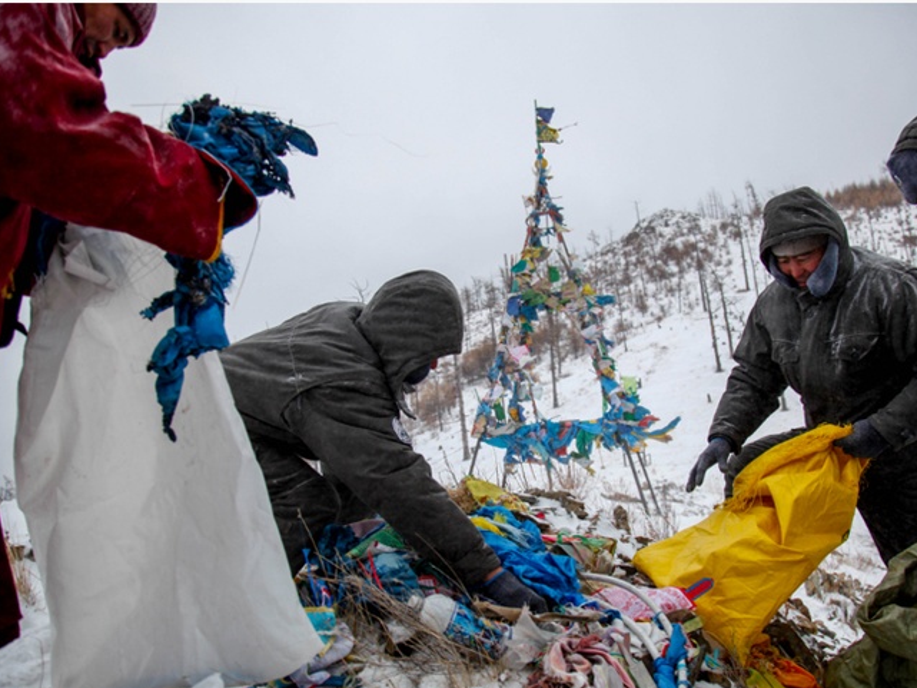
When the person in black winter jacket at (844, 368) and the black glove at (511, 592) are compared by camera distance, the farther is the person in black winter jacket.
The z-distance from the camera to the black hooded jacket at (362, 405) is 1.62 meters.
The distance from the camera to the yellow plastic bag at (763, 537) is 1.82 meters.
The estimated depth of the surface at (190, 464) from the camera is 1.29 meters.
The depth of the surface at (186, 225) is 1.04 meters.
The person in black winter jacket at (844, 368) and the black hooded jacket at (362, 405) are 1.40 meters apart.
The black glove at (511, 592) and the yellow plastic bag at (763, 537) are 0.71 meters apart.
